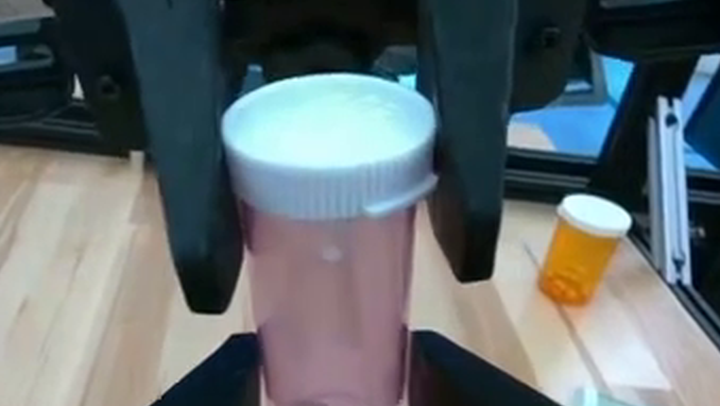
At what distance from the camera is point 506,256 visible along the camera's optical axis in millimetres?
545

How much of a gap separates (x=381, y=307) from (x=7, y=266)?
0.393 m

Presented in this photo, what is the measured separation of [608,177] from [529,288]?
6.94 inches

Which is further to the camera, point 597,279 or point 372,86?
point 597,279

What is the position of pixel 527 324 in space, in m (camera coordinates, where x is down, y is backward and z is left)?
(0.081, -0.470, -0.110)

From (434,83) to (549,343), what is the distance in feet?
1.286

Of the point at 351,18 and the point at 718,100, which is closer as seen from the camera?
the point at 351,18

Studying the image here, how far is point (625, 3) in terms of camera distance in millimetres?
159

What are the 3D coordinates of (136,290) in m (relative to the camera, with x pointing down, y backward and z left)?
(0.055, -0.418, 0.141)

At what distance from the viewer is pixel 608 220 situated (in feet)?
1.577

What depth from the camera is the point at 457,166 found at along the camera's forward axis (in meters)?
0.091

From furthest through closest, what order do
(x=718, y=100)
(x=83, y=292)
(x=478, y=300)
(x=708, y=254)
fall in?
(x=718, y=100)
(x=708, y=254)
(x=478, y=300)
(x=83, y=292)

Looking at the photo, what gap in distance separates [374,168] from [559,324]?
43.0cm

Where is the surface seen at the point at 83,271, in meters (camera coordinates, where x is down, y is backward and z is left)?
(0.044, -0.424, 0.178)

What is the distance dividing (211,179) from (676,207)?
558mm

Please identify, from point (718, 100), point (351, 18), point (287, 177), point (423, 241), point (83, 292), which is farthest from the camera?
point (718, 100)

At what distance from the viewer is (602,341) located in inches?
18.51

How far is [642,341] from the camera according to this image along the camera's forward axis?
48.0cm

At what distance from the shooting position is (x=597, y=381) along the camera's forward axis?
433mm

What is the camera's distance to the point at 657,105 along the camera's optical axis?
0.599m

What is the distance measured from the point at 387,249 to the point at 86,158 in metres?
0.523

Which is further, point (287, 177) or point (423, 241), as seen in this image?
point (423, 241)

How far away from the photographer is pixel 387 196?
0.262ft
